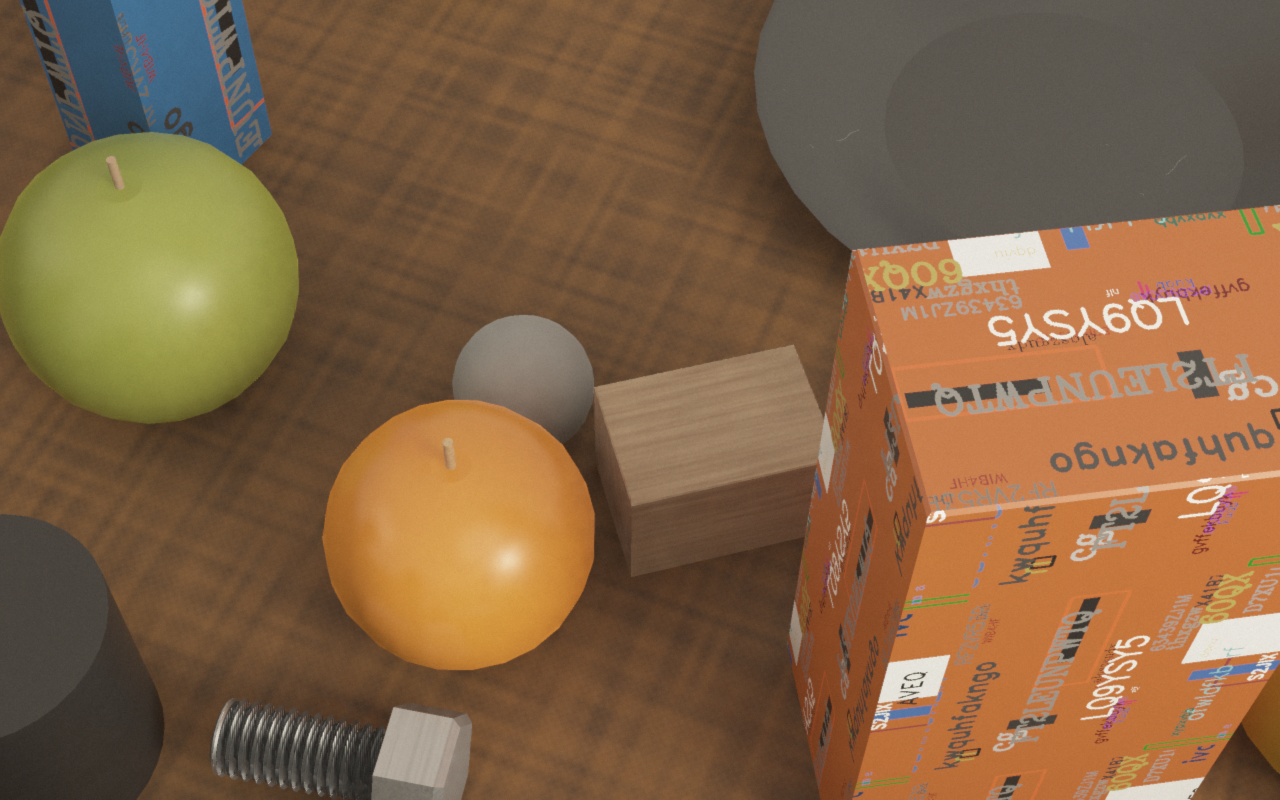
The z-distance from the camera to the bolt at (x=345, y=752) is 17.0 inches.
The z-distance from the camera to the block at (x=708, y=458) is 18.4 inches.
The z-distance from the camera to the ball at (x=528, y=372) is 19.0 inches.
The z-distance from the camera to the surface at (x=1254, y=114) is 23.0 inches.
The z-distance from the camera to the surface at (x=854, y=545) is 14.7 inches.
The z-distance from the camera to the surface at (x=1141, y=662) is 14.6 inches.
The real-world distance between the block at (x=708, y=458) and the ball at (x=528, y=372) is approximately 2.2 inches.
